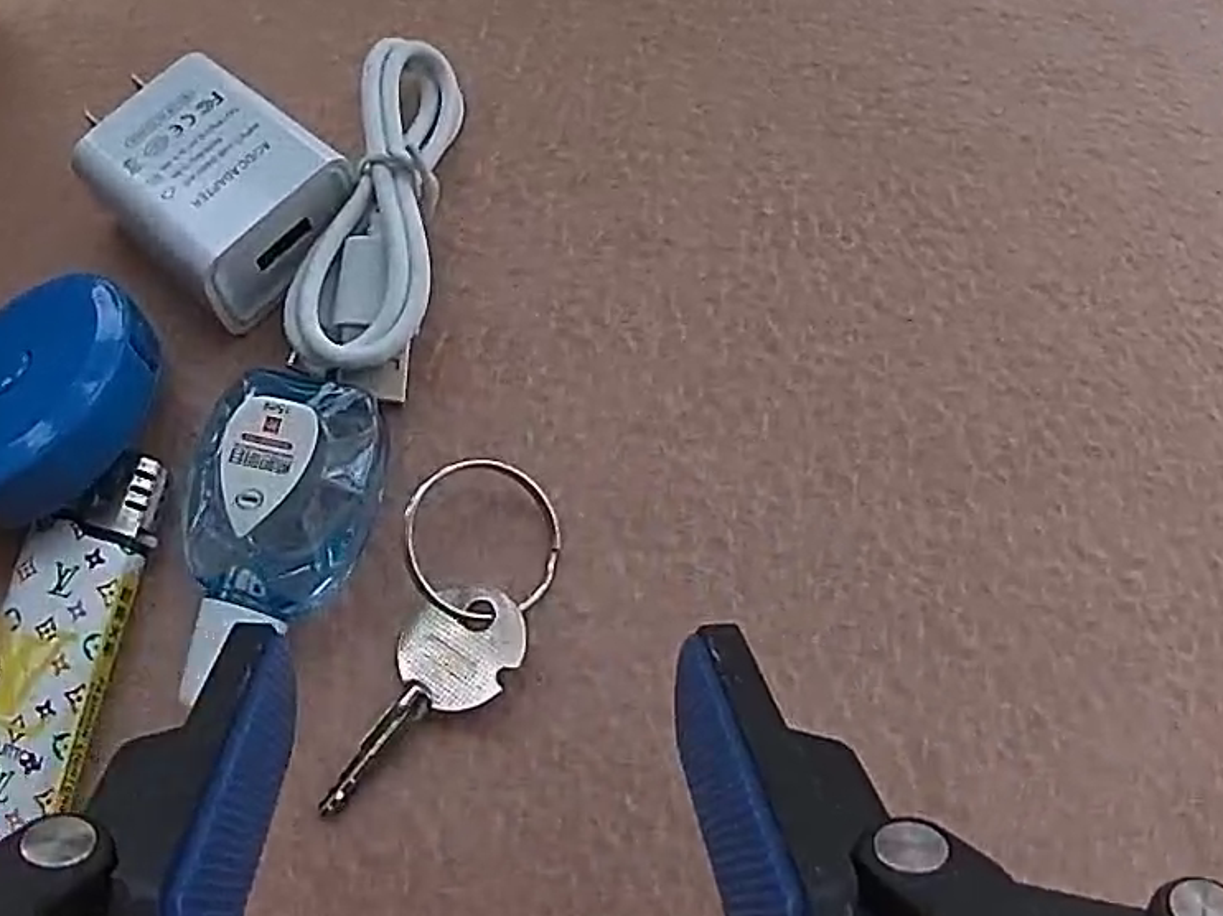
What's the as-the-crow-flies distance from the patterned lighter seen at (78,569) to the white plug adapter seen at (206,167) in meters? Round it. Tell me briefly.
About 0.07 m apart.
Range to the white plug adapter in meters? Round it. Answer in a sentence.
The depth is 0.17 m.
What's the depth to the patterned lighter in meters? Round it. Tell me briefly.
Roughly 0.15 m from the viewpoint.
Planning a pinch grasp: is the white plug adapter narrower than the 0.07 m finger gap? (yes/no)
yes
